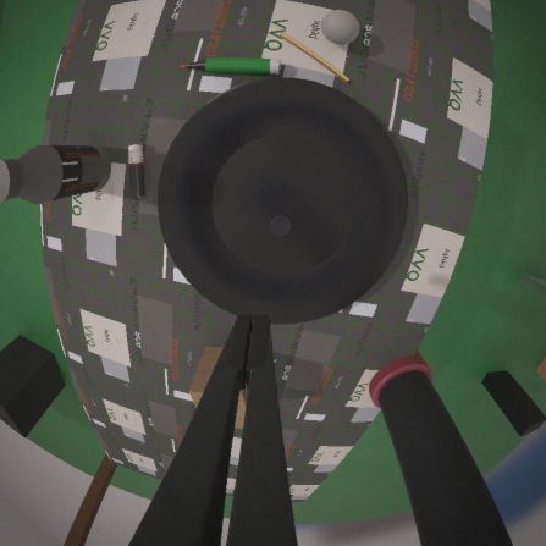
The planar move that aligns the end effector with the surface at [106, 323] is 21.0 cm left and 11.4 cm down.
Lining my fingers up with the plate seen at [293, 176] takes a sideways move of 2.4 cm right.
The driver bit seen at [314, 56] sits 22.5 cm from the gripper's fingertips.
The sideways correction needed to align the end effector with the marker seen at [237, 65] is 2.4 cm left.
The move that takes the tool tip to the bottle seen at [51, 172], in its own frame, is 16.1 cm left, 7.4 cm up and 6.3 cm forward.
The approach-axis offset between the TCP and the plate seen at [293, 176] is 14.4 cm.
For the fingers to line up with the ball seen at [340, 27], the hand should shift 6.2 cm right.
